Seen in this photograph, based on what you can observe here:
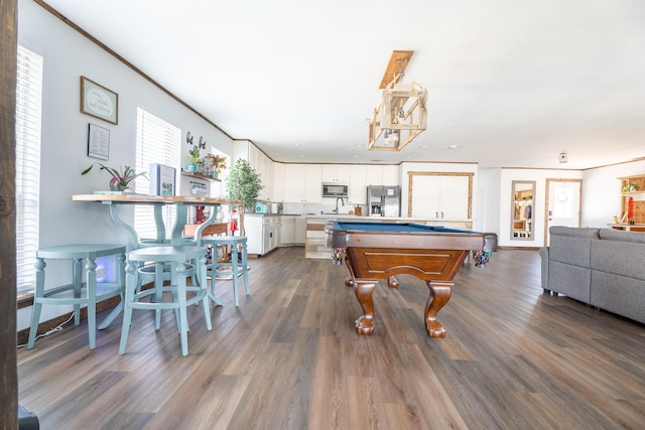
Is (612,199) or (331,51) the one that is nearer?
(331,51)

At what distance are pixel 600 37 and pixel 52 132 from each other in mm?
4379

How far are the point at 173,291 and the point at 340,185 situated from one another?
6.30m

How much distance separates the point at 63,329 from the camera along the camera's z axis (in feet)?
7.52

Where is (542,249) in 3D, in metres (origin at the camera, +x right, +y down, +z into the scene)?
(2.82, 0.44, 3.82)

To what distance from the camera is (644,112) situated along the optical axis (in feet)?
13.1

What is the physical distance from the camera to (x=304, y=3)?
6.84ft

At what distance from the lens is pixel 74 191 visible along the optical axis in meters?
2.48

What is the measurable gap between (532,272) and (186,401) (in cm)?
562

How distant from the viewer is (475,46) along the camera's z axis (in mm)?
2545

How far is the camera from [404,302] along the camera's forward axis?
10.5 ft

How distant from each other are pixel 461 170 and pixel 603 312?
17.7 feet

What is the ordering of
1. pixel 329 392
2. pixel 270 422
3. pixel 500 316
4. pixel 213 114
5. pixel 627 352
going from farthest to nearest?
pixel 213 114, pixel 500 316, pixel 627 352, pixel 329 392, pixel 270 422

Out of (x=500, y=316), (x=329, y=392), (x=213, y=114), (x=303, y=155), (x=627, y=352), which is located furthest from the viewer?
(x=303, y=155)

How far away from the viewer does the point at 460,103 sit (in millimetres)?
3863

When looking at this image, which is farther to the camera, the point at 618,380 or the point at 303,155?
the point at 303,155

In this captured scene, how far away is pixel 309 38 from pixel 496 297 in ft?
11.0

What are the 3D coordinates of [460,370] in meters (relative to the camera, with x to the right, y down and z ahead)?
(0.83, 0.94, 1.80)

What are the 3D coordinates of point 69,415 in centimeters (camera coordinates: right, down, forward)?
(-113, 90, 133)

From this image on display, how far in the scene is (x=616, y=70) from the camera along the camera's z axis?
2.91 m

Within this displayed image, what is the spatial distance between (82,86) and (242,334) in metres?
2.48

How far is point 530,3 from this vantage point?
2027 mm
